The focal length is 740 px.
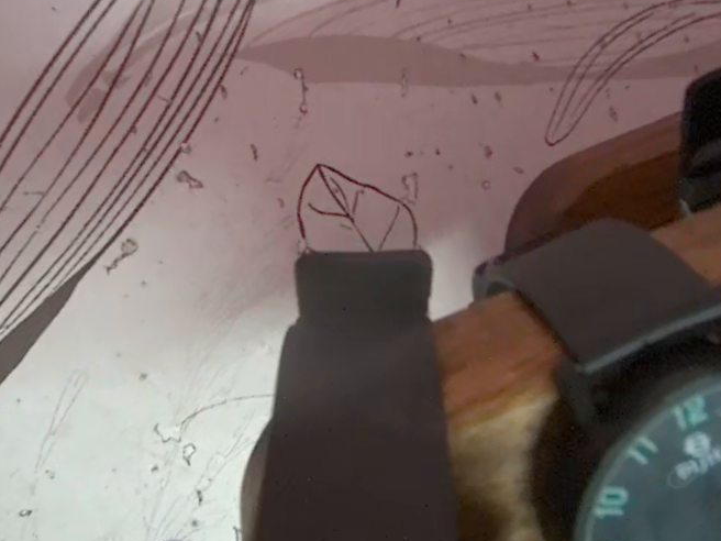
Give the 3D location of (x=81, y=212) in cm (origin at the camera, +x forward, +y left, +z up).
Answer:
(17.3, 6.6, 1.4)

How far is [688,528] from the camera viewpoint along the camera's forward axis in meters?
0.093

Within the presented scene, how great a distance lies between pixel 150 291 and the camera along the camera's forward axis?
0.178m

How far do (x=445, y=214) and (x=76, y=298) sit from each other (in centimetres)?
9.0

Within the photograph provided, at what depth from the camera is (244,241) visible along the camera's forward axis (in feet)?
0.582

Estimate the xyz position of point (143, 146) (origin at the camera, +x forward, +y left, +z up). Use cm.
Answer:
(17.1, 5.1, 2.8)

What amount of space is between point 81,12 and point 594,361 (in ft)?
0.444

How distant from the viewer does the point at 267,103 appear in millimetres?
171

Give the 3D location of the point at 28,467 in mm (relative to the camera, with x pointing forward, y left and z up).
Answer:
(184, 80, -43)

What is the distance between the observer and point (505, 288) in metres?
0.107

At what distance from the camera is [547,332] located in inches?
3.78

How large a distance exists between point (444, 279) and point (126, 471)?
0.290 ft

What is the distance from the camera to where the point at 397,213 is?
0.587 ft

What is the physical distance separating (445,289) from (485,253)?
0.50 inches

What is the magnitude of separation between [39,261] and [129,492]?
0.187 feet

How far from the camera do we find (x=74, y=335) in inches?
7.03

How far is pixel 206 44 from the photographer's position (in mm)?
168

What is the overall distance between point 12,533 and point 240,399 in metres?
0.062
